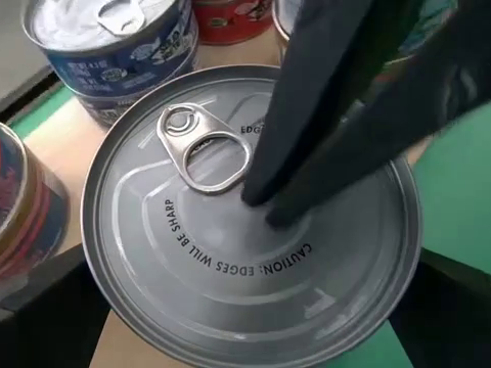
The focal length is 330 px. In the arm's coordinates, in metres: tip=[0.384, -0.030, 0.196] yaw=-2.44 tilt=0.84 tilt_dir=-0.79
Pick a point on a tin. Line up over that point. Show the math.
Tin: at (242, 294)
Going straight down, the gripper lands at: (245, 244)
Offset right in the image ≈ -0.001 m
Offset up in the image ≈ -0.021 m
Image right, in the arm's axes = (cos(yaw), sin(yaw)) = (cos(-2.44), sin(-2.44)) = (-0.764, -0.645)
Image up, in the arm's axes = (-sin(yaw), cos(yaw)) = (0.645, -0.764)
Move = offset right * image right + offset up * image up = -0.001 * (-0.764, -0.645) + (-0.021) * (0.645, -0.764) = (-0.013, 0.017) m
New position = tip + move = (0.384, -0.030) + (-0.013, 0.017) = (0.371, -0.013) m
Distance to move = sqrt((-0.013)^2 + 0.017^2) = 0.021 m
Lined up already (within 0.02 m)? 0.021 >= 0.02, so no
